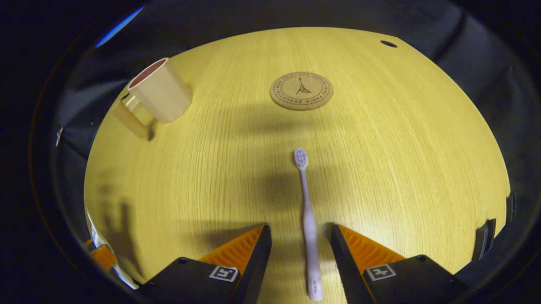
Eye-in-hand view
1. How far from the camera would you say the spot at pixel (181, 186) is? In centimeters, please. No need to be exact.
18 cm or so.
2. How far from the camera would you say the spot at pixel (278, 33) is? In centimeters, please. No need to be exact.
35 cm or so.
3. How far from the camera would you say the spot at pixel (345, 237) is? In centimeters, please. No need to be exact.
11 cm or so.
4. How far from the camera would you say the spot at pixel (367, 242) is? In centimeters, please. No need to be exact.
9 cm or so.
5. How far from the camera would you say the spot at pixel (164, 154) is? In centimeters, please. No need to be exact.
21 cm or so.
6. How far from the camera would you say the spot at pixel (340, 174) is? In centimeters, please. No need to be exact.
16 cm or so.
